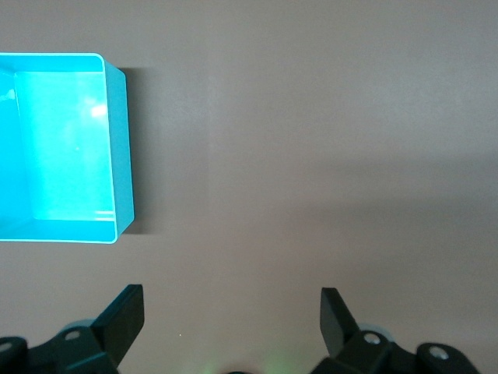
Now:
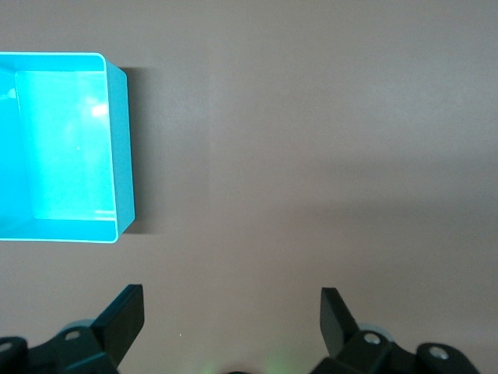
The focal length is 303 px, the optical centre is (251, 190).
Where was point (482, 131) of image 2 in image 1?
[481, 130]
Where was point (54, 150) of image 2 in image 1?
[54, 151]
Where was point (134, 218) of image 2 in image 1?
[133, 218]
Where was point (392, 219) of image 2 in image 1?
[392, 218]
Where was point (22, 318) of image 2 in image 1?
[21, 318]
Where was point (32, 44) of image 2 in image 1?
[31, 45]
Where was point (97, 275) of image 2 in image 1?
[97, 275]
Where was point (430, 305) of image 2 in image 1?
[430, 304]
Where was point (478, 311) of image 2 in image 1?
[478, 310]
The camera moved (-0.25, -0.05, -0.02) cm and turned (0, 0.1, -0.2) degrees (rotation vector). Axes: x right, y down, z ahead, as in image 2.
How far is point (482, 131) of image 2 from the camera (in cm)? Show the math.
Same point in image 1: (481, 130)
Lens distortion: small
Corrected for the turn = (481, 130) rotated by (0, -0.1, 0.2) degrees = (480, 131)
Disparity in x = 480 - 482 = -2 px, too small to triangulate
Estimated depth: about 58.5 cm
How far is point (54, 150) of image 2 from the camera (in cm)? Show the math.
Same point in image 1: (54, 151)
Lens distortion: small
Corrected for the turn = (54, 151) rotated by (0, -0.1, 0.2) degrees = (53, 150)
Disparity in x = 53 - 54 = -1 px, too small to triangulate
Estimated depth: about 61.4 cm
